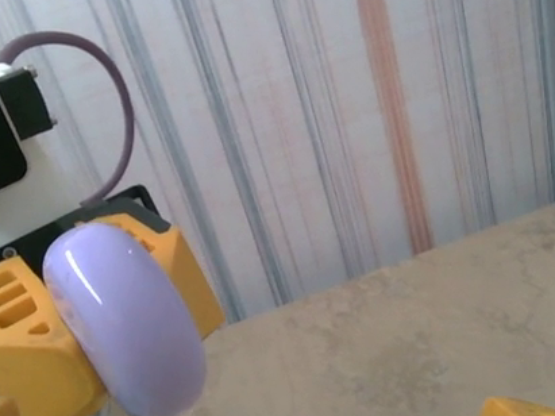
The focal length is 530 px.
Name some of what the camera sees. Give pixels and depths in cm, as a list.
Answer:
- case [127, 322]: 10.5 cm

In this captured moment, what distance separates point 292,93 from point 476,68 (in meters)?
0.259

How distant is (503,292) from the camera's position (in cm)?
61.6

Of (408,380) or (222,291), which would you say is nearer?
(408,380)

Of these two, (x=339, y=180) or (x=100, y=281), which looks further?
(x=339, y=180)

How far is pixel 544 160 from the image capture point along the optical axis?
0.817 metres

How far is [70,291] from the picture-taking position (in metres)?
0.112

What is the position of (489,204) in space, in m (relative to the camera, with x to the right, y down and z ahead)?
(0.319, -0.004, 0.823)

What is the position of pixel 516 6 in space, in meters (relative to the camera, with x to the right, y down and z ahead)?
(0.316, -0.267, 0.735)

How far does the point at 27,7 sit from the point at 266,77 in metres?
0.298

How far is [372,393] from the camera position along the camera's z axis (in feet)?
1.726

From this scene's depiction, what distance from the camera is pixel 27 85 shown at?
0.188 m

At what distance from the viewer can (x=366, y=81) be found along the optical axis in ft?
2.384

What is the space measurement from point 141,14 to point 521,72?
0.521 meters

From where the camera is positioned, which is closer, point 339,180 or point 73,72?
point 73,72

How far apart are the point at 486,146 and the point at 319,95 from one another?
0.265 metres

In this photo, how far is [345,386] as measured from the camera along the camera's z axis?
0.544 m

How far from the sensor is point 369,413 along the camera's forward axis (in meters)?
0.502
